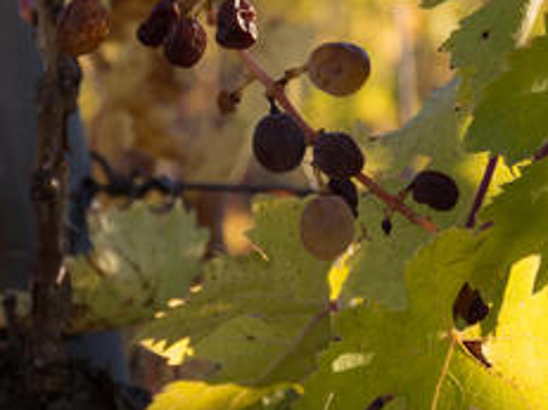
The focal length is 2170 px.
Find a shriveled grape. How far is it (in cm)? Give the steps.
Location: (326, 226)
Opposite edges: (326, 195), (326, 261)
Apparent span = 261 - 195 = 66 px
Actual span: about 1.4 cm
Distance = focal length * actual span / apparent span = 2170 * 1.4 / 66 = 46.0 cm
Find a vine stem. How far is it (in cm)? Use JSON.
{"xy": [250, 60], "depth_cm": 46.4}
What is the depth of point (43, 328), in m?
0.53
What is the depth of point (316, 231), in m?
0.47
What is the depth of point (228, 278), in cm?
51.3
